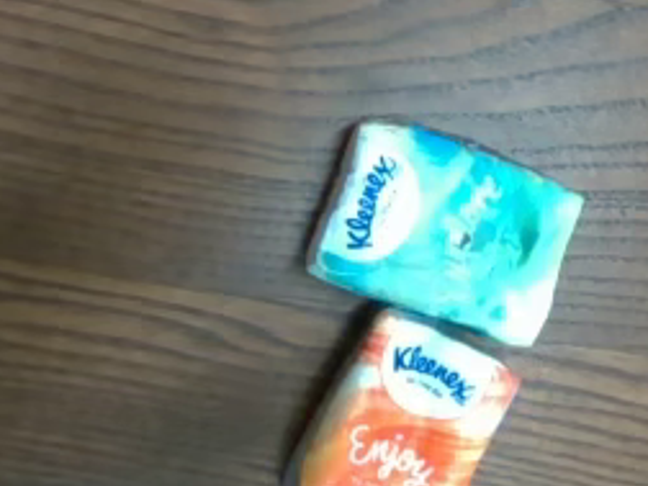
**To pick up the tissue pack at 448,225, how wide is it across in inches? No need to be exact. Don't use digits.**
Three inches

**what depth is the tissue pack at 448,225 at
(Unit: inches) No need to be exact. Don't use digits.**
Ten inches

